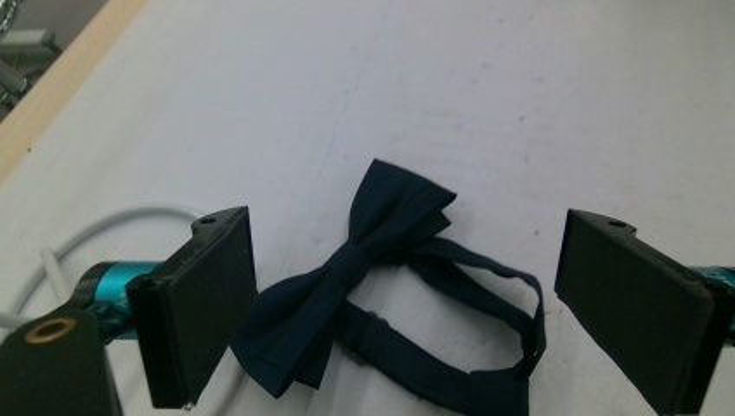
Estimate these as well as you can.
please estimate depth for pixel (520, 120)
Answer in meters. That's 0.213 m.
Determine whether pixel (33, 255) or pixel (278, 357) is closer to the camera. Pixel (278, 357) sits closer.
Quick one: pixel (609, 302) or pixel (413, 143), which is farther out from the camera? Pixel (413, 143) is further.
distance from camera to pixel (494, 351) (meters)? 0.163 m, roughly.
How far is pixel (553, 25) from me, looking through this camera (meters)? Pixel (553, 25) sits about 0.241 m away.
